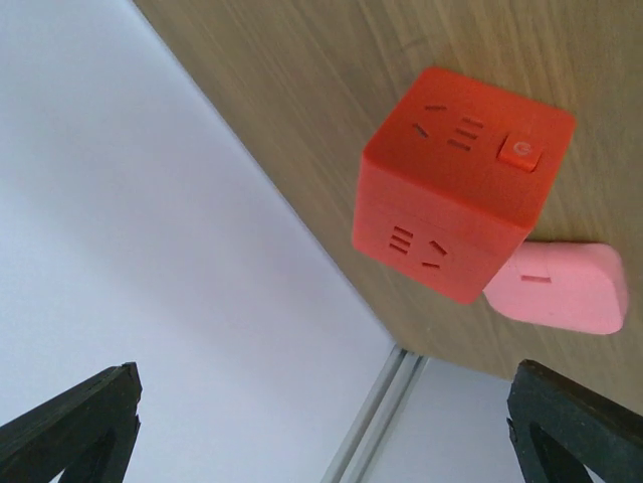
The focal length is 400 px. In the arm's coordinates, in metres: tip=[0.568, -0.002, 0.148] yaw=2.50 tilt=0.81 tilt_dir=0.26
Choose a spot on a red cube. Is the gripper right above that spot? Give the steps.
Red cube: pixel (452, 192)
Going straight down, the gripper lands at: (455, 173)
Offset right in the picture ≈ 0.003 m
Offset up in the picture ≈ 0.000 m
Picture right, in the arm's axes = (cos(yaw), sin(yaw)) = (cos(2.50), sin(2.50)) = (-0.801, 0.598)
Picture up, in the arm's axes = (-sin(yaw), cos(yaw)) = (-0.598, -0.801)
Move = offset right × picture right + offset up × picture up = 0.003 × (-0.801, 0.598) + 0.000 × (-0.598, -0.801) = (-0.002, 0.002) m
New position = tip + move = (0.568, -0.002) + (-0.002, 0.002) = (0.566, 0.000) m
Length of the move = √((-0.002)² + 0.002²) = 0.003 m
Lined up (within 0.02 m)? 0.003 < 0.02, so yes
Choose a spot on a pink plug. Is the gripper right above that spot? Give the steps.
Pink plug: pixel (558, 287)
Going straight down, the gripper lands at: (455, 173)
Offset right in the picture ≈ 0.062 m
Offset up in the picture ≈ -0.077 m
Picture right, in the arm's axes = (cos(yaw), sin(yaw)) = (cos(2.50), sin(2.50)) = (-0.801, 0.598)
Picture up, in the arm's axes = (-sin(yaw), cos(yaw)) = (-0.598, -0.801)
Move = offset right × picture right + offset up × picture up = 0.062 × (-0.801, 0.598) + (-0.077) × (-0.598, -0.801) = (-0.004, 0.099) m
New position = tip + move = (0.568, -0.002) + (-0.004, 0.099) = (0.564, 0.097) m
Length of the move = √((-0.004)² + 0.099²) = 0.099 m
Lined up (within 0.02 m)? 0.099 ≥ 0.02, so no
